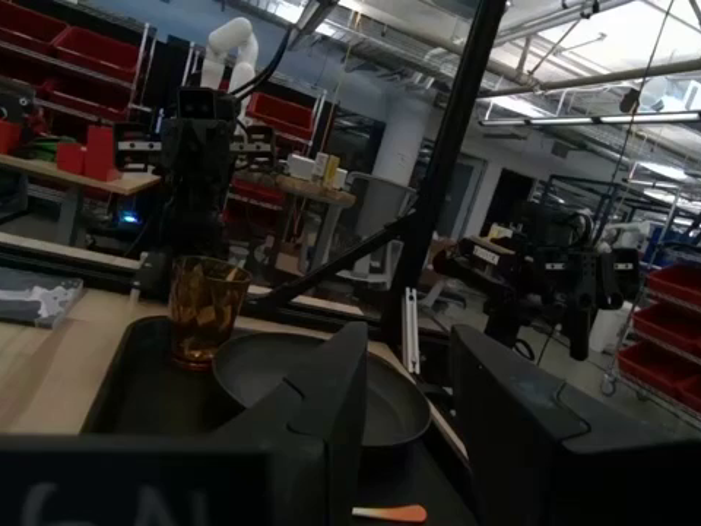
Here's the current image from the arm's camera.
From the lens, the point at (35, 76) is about 344.5 cm away.
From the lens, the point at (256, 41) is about 207.1 cm away.
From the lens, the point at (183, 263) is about 54.1 cm away.
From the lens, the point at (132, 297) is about 70.1 cm away.
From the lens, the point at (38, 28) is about 346.0 cm away.
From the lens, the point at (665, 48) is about 356.0 cm away.
